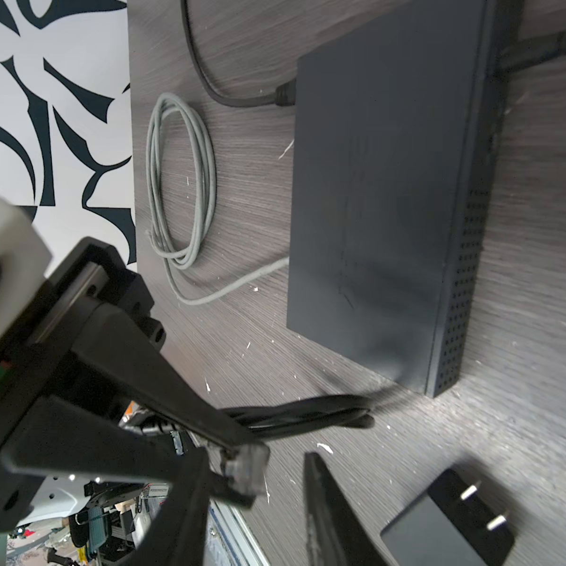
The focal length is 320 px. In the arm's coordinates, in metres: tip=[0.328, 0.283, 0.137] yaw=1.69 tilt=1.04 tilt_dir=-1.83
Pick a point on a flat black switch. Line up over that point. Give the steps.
Flat black switch: pixel (387, 196)
Where the gripper would land: (426, 385)
Error right in the image ≈ -0.023 m
Error up in the image ≈ 0.081 m
Image right, in the arm's axes = (cos(yaw), sin(yaw)) = (cos(1.69), sin(1.69)) = (-0.119, 0.993)
Image up, in the arm's axes = (-sin(yaw), cos(yaw)) = (-0.993, -0.119)
Move = error right × image right + error up × image up = -0.023 × (-0.119, 0.993) + 0.081 × (-0.993, -0.119) = (-0.078, -0.032) m
Goal = tip + move = (0.328, 0.283) + (-0.078, -0.032) = (0.250, 0.251) m
Length of the move = √((-0.078)² + (-0.032)²) = 0.084 m
Lined up already (within 0.02 m)? 0.084 ≥ 0.02, so no
